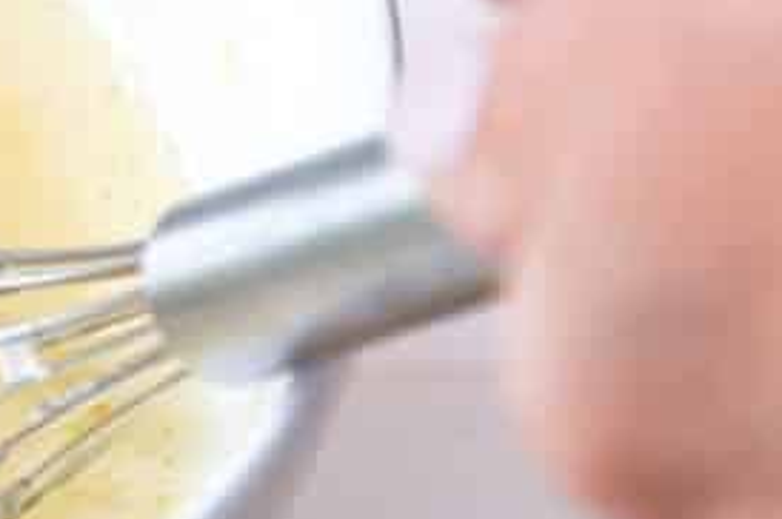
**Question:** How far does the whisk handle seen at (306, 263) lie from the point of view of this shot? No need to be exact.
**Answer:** About 73 cm.

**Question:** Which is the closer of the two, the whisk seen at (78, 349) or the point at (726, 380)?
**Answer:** The point at (726, 380).

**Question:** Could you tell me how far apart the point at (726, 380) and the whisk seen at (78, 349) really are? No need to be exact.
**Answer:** About 17 cm.

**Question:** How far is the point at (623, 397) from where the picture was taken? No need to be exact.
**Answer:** About 68 cm.

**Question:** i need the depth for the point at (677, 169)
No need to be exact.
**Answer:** About 67 cm.

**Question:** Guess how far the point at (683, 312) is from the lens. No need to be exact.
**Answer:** About 67 cm.

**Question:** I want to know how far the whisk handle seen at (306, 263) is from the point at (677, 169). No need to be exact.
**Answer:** About 7 cm.

